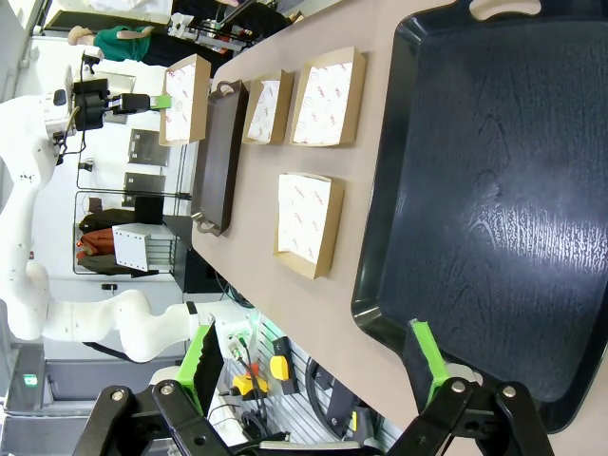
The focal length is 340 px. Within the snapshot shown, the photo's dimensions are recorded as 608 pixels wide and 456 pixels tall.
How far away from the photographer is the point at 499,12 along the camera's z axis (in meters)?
0.264

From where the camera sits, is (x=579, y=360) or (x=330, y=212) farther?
(x=330, y=212)

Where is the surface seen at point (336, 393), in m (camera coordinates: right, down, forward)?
(0.058, 0.325, 0.658)

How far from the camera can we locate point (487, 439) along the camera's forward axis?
8.1 cm

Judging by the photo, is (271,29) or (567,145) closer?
(567,145)

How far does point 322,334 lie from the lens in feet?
1.631

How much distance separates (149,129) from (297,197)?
148.95 inches

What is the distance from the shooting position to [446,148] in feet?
1.093

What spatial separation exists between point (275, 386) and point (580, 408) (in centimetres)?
80.3

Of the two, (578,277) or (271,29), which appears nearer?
(578,277)

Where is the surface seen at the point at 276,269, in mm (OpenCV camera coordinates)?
(-57, 60, 614)

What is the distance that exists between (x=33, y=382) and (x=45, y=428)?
58.8cm

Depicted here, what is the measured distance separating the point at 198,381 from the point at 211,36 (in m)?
3.039

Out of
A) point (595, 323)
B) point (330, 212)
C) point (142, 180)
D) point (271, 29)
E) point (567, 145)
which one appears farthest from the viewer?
point (142, 180)

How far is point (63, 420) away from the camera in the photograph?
2841 mm

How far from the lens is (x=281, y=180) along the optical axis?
0.553 m

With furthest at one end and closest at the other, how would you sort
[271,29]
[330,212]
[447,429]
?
1. [271,29]
2. [330,212]
3. [447,429]

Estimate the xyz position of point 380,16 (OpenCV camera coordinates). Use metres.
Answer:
(0.102, -0.311, 0.414)

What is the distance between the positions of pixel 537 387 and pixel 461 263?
0.143m

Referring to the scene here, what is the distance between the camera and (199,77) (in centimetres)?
50.2

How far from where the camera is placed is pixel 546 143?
242mm

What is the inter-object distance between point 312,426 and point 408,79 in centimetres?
75.1

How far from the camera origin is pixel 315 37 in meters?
0.542
